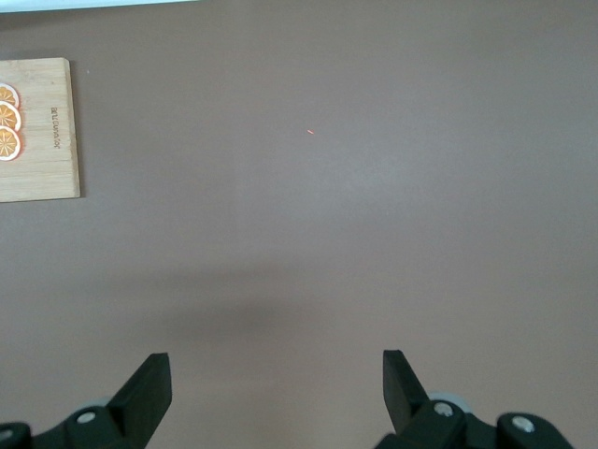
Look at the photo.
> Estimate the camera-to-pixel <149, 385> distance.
13.2 centimetres.
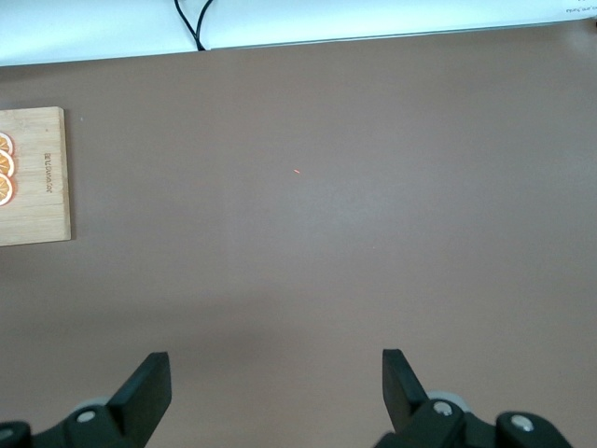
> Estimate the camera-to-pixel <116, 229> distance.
64.2 centimetres.
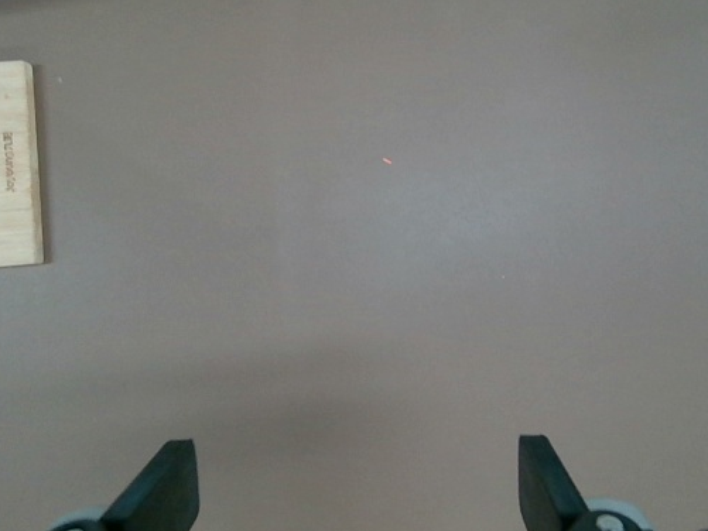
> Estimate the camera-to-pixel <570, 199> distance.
63.5 centimetres.
